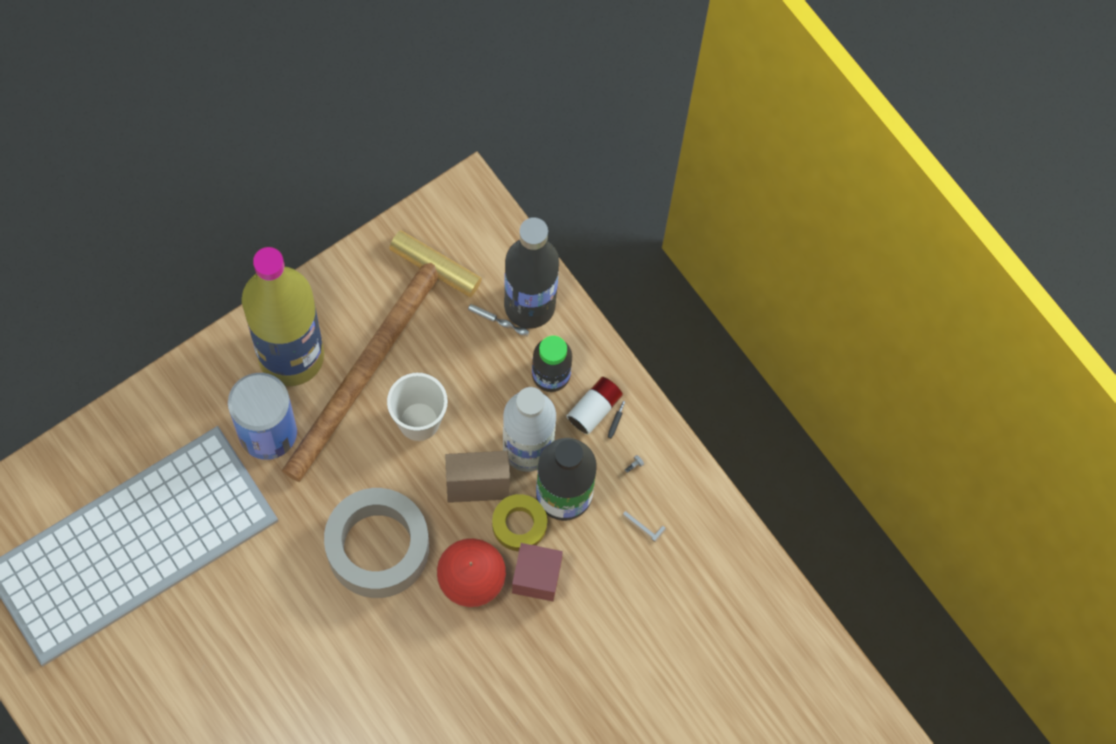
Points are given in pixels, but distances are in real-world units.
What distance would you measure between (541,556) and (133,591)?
0.450 meters

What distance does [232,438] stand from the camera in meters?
2.699

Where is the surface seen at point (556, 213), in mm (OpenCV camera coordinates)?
(-2, -249, 3734)

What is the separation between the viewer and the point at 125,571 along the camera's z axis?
103.58 inches

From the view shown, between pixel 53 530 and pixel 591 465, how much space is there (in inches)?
23.78

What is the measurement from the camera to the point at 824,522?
3590 millimetres

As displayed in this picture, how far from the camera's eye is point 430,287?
2.745 metres

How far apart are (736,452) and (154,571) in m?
1.224

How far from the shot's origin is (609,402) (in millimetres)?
2697

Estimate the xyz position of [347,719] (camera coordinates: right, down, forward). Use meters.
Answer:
(-0.230, 0.379, 2.604)

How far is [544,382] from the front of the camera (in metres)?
2.699

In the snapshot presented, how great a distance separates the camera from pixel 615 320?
3681 mm

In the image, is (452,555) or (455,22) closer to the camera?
(452,555)

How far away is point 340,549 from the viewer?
2614mm

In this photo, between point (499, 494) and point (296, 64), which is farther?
point (296, 64)

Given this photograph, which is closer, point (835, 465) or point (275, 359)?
point (275, 359)

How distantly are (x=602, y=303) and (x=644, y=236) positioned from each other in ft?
0.426
